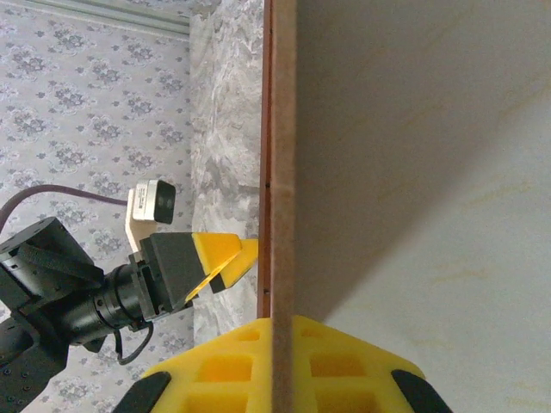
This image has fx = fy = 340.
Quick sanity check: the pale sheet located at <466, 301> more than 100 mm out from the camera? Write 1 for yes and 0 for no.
1
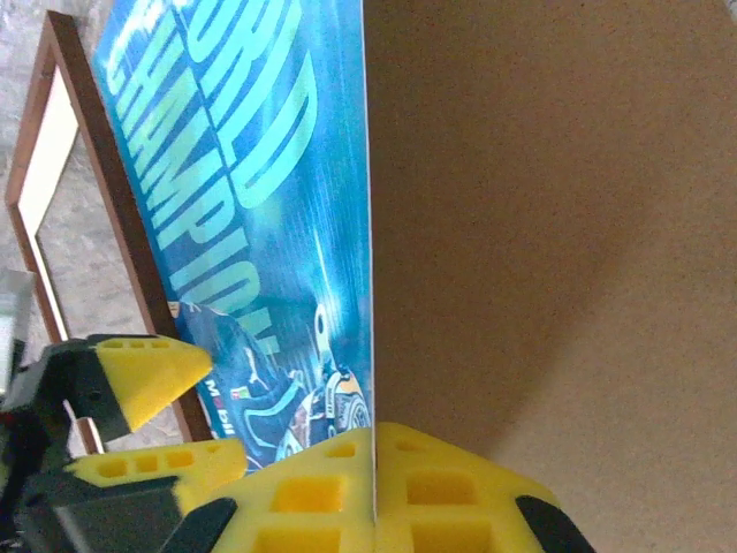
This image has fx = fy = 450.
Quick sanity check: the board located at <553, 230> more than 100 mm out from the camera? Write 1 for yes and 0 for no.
1
